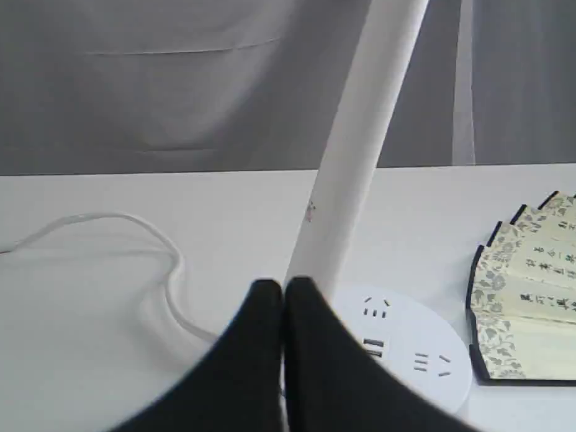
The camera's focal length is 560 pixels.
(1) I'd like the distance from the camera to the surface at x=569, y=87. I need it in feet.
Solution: 4 ft, roughly.
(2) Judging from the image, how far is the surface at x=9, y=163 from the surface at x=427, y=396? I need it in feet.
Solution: Around 5 ft.
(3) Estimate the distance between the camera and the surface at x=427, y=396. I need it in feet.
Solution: It's roughly 1 ft from the lens.
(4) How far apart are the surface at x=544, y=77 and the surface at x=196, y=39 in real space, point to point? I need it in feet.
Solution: I'd say 3 ft.
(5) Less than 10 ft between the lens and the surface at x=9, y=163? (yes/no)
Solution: yes
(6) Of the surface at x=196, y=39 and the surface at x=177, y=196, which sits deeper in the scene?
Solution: The surface at x=196, y=39 is further away.
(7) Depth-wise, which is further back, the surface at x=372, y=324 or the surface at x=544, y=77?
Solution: I'd go with the surface at x=544, y=77.
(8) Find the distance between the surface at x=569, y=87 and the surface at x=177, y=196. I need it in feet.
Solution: approx 4 ft
